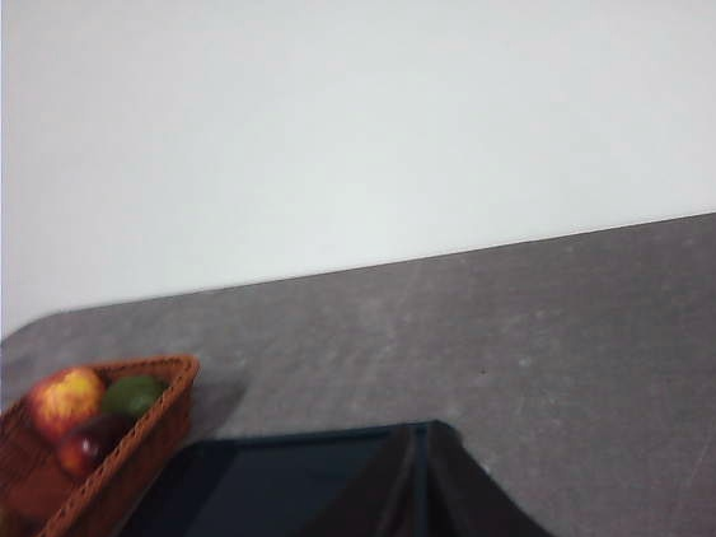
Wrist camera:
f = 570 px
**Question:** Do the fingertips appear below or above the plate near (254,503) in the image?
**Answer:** Above.

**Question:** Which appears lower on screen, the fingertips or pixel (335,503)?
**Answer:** Pixel (335,503).

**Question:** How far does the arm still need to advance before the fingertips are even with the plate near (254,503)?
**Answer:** 10.4 in.

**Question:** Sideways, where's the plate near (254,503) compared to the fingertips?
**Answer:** Left by 5.1 in.

